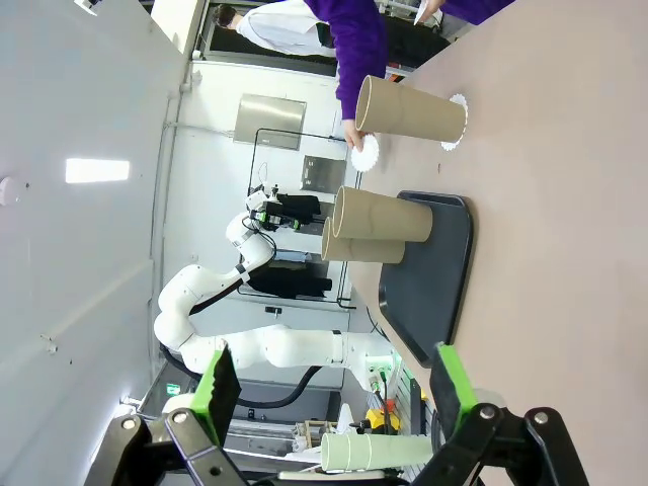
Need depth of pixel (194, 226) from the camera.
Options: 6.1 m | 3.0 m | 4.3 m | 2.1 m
4.3 m
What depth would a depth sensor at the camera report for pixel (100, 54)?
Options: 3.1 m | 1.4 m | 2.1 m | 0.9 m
2.1 m
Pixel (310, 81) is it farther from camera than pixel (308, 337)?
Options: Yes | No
Yes
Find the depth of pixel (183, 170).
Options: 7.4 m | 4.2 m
4.2 m
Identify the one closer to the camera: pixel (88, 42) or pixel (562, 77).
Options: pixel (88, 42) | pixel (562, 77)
pixel (562, 77)
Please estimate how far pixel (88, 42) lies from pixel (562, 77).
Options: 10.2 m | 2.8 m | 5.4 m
2.8 m
